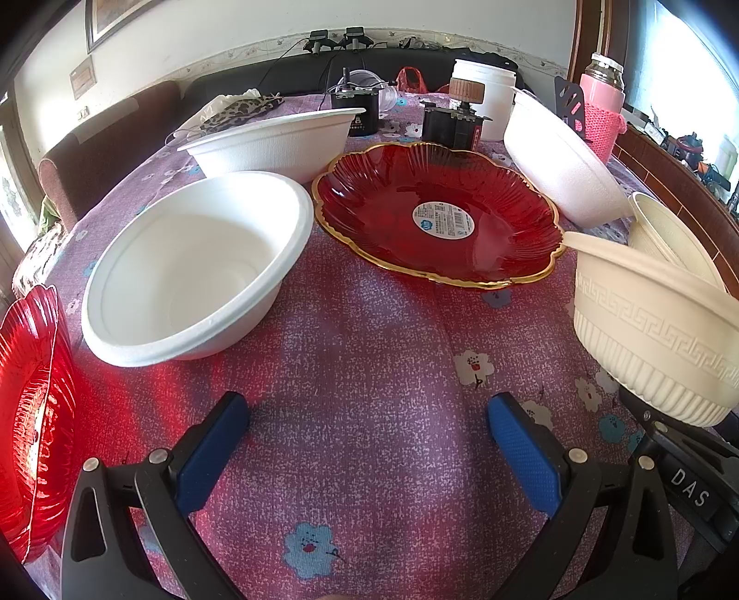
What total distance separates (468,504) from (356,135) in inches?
13.57

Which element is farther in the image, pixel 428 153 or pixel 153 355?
pixel 428 153

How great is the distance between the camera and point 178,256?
152 mm

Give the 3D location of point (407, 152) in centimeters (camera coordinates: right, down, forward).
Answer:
(3.1, -12.5, 19.7)

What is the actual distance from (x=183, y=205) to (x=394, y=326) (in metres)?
0.147

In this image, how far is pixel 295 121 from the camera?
137 millimetres

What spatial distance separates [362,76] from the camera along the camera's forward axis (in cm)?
27.2

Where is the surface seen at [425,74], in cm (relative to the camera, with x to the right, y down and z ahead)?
(25.9, -107.4, 93.4)

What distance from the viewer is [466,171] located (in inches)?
7.80

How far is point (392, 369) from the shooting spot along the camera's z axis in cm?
11.8

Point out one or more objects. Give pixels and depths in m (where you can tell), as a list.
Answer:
- white jar (485, 101)
- held cream bowl (646, 323)
- white foam bowl (193, 258): 0.159 m
- gold-rimmed red plate (438, 217): 0.181 m

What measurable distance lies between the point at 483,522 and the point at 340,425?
0.069m

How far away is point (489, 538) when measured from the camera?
0.073 m

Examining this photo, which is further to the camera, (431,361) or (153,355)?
(431,361)

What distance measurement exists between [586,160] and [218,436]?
0.237m

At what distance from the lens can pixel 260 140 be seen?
0.456ft

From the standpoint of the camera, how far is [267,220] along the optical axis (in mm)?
145

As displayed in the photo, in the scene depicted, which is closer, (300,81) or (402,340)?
(402,340)
